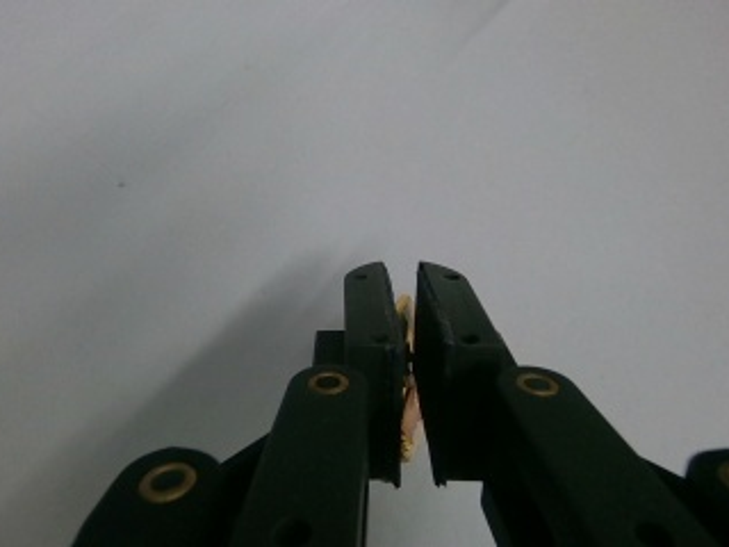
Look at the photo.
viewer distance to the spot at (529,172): 6.6 inches
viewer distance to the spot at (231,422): 4.6 inches
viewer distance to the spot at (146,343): 4.6 inches
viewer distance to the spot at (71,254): 4.6 inches
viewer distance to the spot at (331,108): 6.0 inches
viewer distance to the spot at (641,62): 8.1 inches
